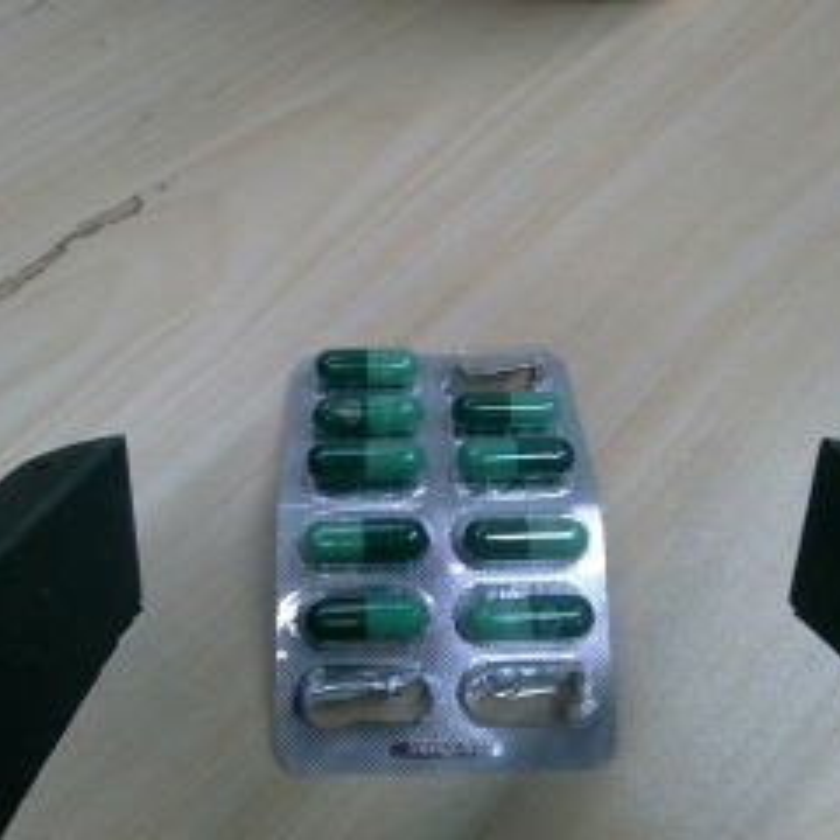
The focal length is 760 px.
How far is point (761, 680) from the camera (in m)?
0.137
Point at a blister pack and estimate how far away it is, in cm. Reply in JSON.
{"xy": [442, 607], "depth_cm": 13.5}
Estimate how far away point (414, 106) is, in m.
0.199
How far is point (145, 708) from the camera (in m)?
0.134
